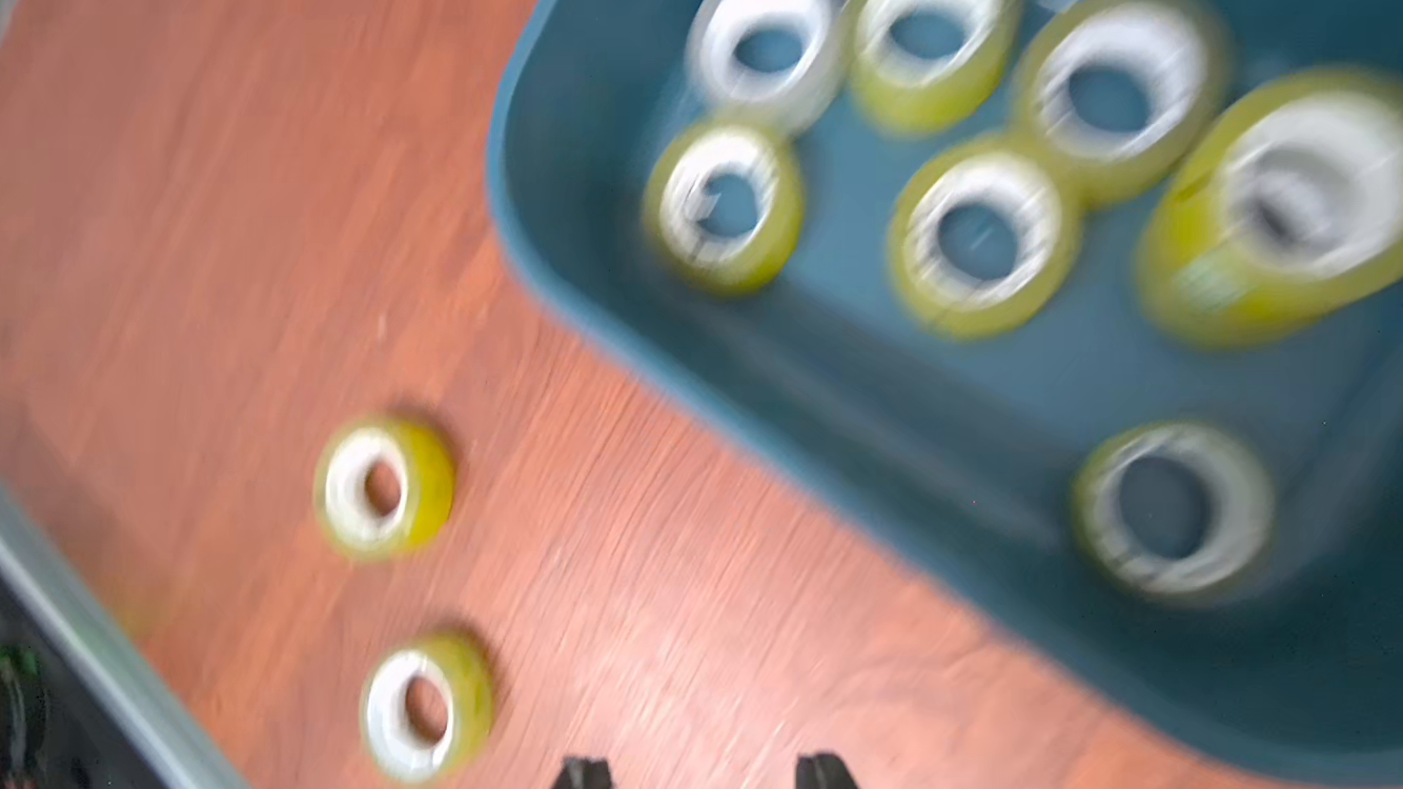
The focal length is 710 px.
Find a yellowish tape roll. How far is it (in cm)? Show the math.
Location: (1305, 210)
Edges: (1242, 99), (1340, 307)
Span in the image = √((1340 - 1242)² + (307 - 99)²) = 230 px
Physical span ≈ 4.9 cm
Distance = focal length × physical span / span in the image = 710 × 4.9 / 230 = 15.1 cm
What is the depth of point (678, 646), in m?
0.228
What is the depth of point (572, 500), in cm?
24.5
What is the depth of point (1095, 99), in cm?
20.1
